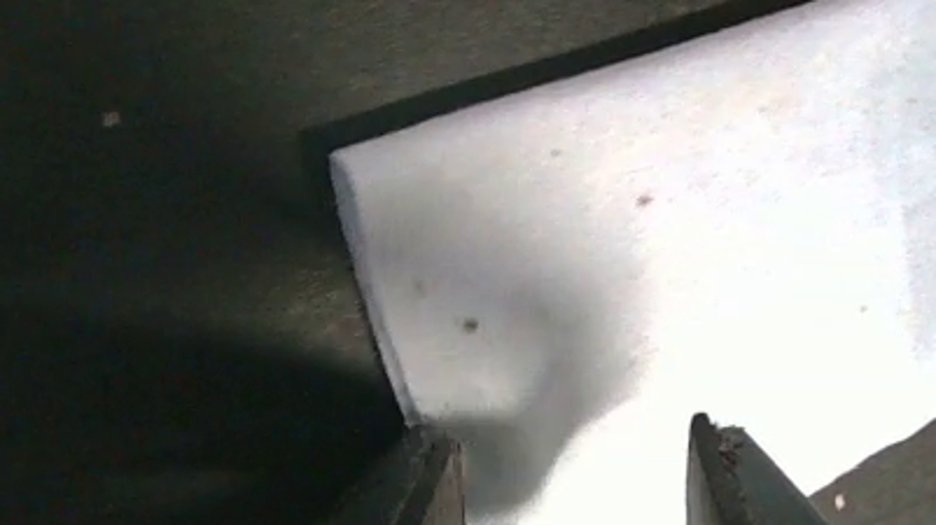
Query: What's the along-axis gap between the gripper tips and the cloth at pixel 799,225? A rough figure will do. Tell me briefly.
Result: 3 cm along the approach axis.
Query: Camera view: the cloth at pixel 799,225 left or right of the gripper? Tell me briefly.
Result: Right for the cloth at pixel 799,225.
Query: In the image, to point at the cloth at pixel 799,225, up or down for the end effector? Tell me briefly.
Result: Up, toward the cloth at pixel 799,225.
